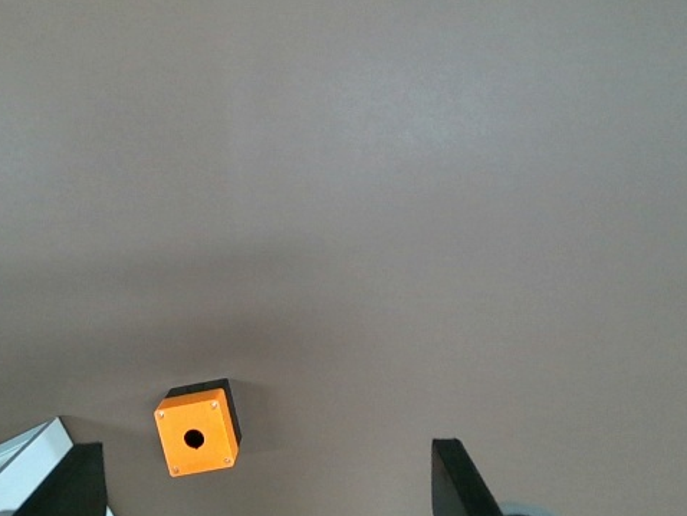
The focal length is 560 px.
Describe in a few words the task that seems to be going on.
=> Possibly approaching an object to pick up
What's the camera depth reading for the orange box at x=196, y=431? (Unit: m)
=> 0.609 m.
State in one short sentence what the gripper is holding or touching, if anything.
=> The gripper doesn't appear to be holding anything.
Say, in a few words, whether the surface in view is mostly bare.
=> Yes, it is mostly bare.
